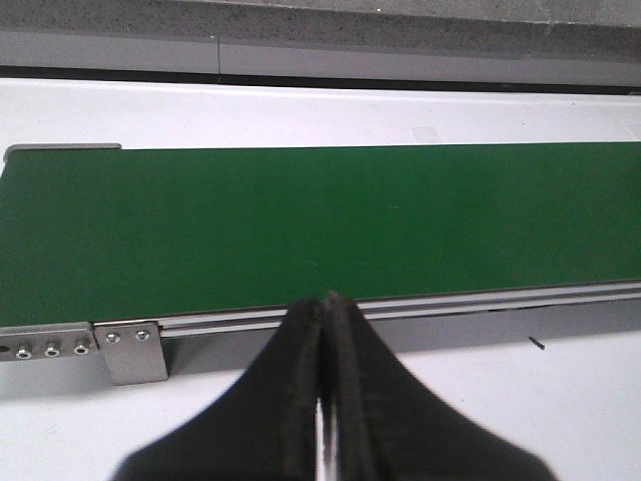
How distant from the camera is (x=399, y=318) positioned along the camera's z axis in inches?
12.79

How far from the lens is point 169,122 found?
1.688 feet

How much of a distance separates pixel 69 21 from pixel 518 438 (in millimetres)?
545

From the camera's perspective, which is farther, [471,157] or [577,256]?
[471,157]

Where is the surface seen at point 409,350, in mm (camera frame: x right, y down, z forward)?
(65, 98, 366)

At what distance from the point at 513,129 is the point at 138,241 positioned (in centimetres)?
45.2

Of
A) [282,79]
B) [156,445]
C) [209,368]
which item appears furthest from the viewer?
[282,79]

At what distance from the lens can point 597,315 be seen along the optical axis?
409 millimetres

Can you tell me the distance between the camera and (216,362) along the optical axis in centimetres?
34.1

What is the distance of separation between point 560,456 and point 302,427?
1.071 ft

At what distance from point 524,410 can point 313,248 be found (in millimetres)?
185

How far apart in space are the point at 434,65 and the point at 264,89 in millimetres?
209

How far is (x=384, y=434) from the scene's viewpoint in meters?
0.065

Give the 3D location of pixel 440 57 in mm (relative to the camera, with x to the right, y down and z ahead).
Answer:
(143, -193, 594)

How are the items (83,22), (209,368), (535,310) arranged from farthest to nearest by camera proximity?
1. (83,22)
2. (535,310)
3. (209,368)

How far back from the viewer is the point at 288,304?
295 mm

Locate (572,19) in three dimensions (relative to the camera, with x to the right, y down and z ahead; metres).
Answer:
(0.295, -0.233, 0.582)

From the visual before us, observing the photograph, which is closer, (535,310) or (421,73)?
(535,310)

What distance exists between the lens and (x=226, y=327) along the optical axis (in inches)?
11.68

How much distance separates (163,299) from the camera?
0.289m

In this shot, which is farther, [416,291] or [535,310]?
[535,310]

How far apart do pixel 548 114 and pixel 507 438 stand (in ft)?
1.405

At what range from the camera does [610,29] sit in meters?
0.582
